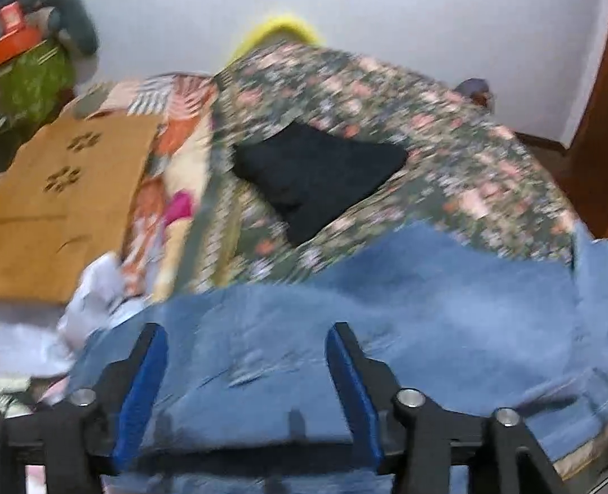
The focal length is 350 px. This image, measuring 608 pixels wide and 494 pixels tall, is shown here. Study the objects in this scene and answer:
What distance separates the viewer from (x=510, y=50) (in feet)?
4.85

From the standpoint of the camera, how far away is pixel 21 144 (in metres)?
1.05

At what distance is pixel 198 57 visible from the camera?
53.07 inches

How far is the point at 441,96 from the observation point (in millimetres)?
760

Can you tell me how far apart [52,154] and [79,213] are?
23.2 centimetres

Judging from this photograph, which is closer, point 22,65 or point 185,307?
point 185,307

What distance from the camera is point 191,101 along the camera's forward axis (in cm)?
86.5

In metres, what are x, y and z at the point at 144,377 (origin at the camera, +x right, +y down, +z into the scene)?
(-0.042, 0.036, 0.082)

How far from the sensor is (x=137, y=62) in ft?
4.23

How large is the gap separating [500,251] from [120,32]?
1.60 metres

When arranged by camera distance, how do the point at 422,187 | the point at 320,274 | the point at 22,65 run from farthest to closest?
the point at 22,65, the point at 422,187, the point at 320,274

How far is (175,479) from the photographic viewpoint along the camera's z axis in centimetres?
18.6

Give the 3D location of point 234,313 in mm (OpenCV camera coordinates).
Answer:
(-52, 51, 257)

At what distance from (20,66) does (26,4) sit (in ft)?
1.02

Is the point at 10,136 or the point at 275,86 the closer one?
the point at 275,86

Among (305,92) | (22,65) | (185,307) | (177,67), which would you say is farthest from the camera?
(177,67)

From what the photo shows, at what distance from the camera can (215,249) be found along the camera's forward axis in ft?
1.26

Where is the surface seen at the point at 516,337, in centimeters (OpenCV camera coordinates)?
(19.5, 7.9, 26.4)

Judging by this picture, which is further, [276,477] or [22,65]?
[22,65]

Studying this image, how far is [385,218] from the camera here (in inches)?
15.63

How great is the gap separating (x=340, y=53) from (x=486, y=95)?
1.18 metres

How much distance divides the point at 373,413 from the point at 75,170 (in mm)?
663

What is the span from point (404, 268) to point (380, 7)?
150.4cm
